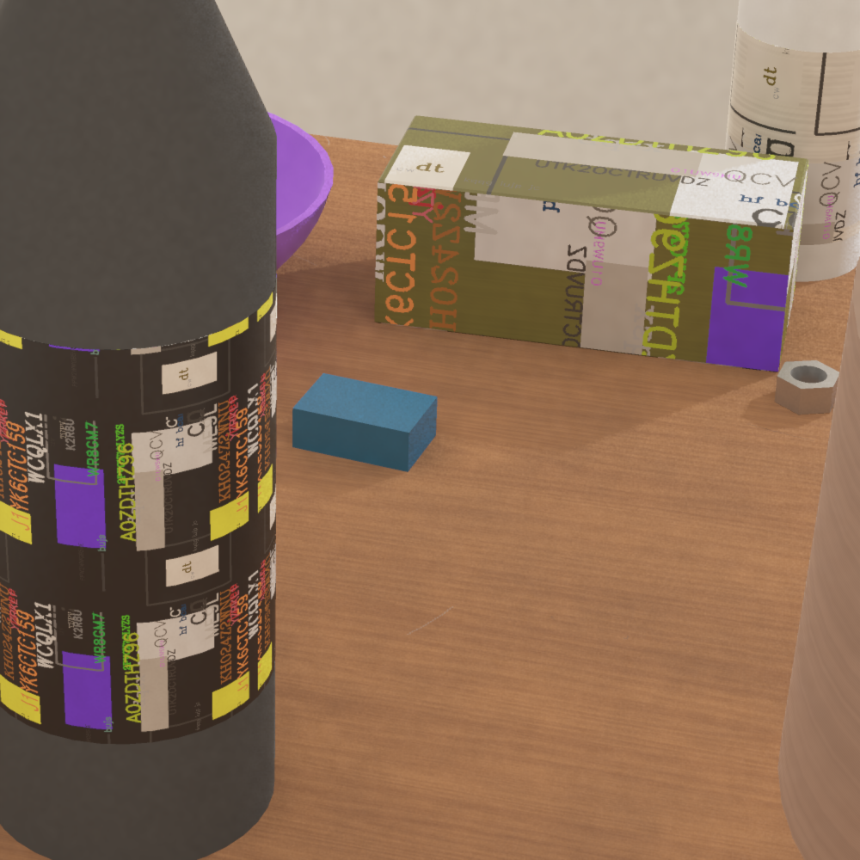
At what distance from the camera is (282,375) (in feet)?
2.989

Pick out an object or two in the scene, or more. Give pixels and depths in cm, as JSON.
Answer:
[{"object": "nut", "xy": [807, 387], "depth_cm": 89.4}]

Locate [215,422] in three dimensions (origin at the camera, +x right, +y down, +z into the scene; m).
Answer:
(-0.050, -0.002, 0.624)

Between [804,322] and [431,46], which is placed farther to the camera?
[431,46]

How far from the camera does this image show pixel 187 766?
2.187 ft

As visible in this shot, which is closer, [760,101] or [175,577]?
[175,577]

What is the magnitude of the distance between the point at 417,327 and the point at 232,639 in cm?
30.2

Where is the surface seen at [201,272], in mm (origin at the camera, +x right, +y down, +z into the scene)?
(-52, -36, 602)

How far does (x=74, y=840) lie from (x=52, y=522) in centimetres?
9.4

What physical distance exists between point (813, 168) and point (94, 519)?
41.9 centimetres

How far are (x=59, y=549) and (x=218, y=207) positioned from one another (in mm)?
94

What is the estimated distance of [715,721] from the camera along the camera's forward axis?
0.743 m

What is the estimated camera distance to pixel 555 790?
71.3 cm

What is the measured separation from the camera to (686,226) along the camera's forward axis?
0.904 metres

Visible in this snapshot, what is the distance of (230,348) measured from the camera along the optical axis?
0.618 m

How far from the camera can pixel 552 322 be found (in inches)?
36.68

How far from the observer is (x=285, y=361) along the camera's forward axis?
92.0 cm

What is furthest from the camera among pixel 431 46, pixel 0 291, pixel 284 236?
pixel 431 46
